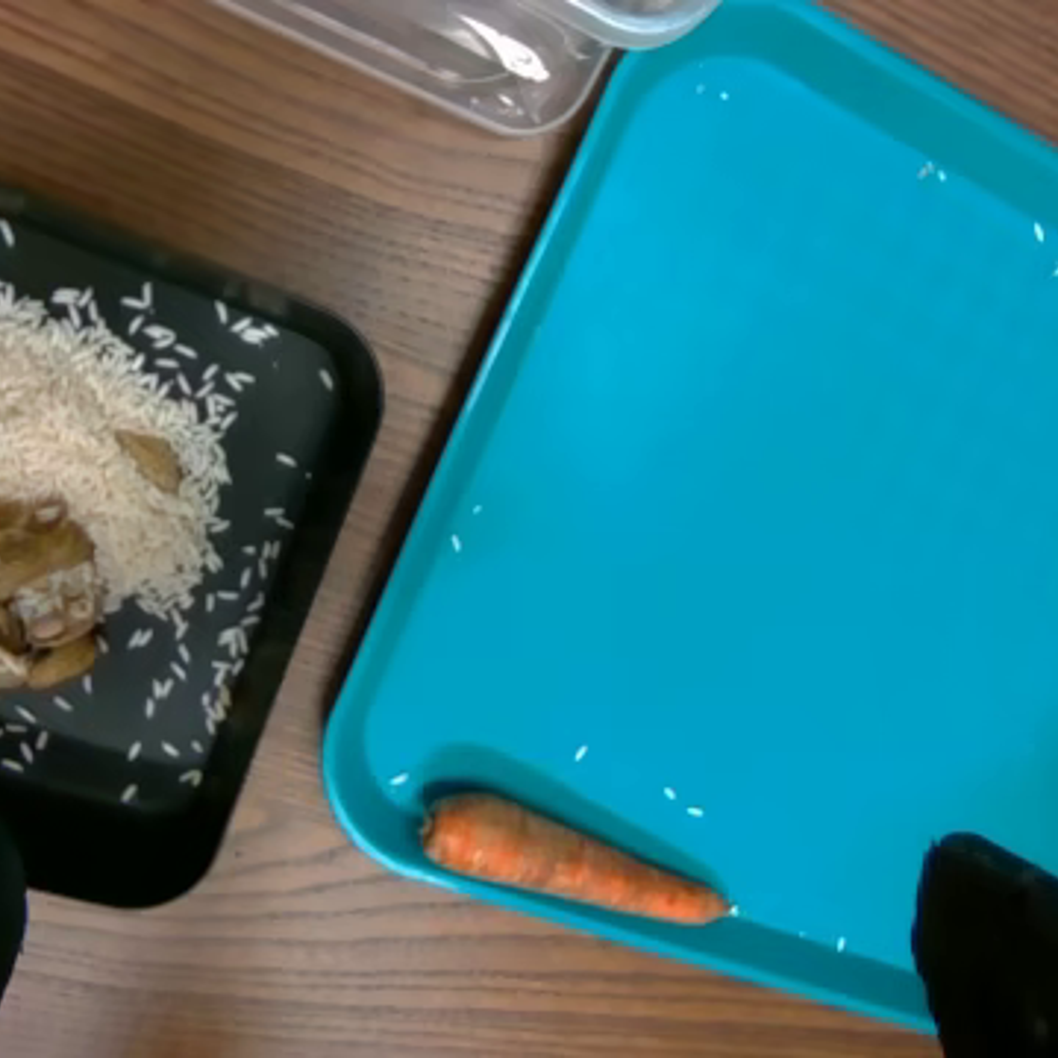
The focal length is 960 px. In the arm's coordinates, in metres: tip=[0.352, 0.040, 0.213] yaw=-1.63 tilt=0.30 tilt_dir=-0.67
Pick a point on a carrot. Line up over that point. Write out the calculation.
Carrot: at (492, 841)
Going straight down, the gripper lands at: (351, 500)
Gap right in the image ≈ 0.044 m
Gap up in the image ≈ -0.114 m
Image right, in the arm's axes = (cos(yaw), sin(yaw)) = (cos(-1.63), sin(-1.63)) = (-0.059, -0.998)
Image up, in the arm's axes = (-sin(yaw), cos(yaw)) = (0.998, -0.059)
Move = gap right · image right + gap up · image up = 0.044 · (-0.059, -0.998) + (-0.114) · (0.998, -0.059) = (-0.116, -0.037) m
Goal = tip + move = (0.352, 0.040) + (-0.116, -0.037) = (0.236, 0.003) m
Distance to move = √((-0.116)² + (-0.037)²) = 0.122 m
Lined up before the move (within 0.02 m)? 0.122 ≥ 0.02, so no
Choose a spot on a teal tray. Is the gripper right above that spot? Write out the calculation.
Teal tray: at (903, 556)
Going straight down, the gripper lands at: (351, 500)
Gap right in the image ≈ 0.196 m
Gap up in the image ≈ -0.025 m
Image right, in the arm's axes = (cos(yaw), sin(yaw)) = (cos(-1.63), sin(-1.63)) = (-0.059, -0.998)
Image up, in the arm's axes = (-sin(yaw), cos(yaw)) = (0.998, -0.059)
Move = gap right · image right + gap up · image up = 0.196 · (-0.059, -0.998) + (-0.025) · (0.998, -0.059) = (-0.037, -0.194) m
Goal = tip + move = (0.352, 0.040) + (-0.037, -0.194) = (0.315, -0.154) m
Distance to move = √((-0.037)² + (-0.194)²) = 0.197 m
Lined up (within 0.02 m)? 0.197 ≥ 0.02, so no
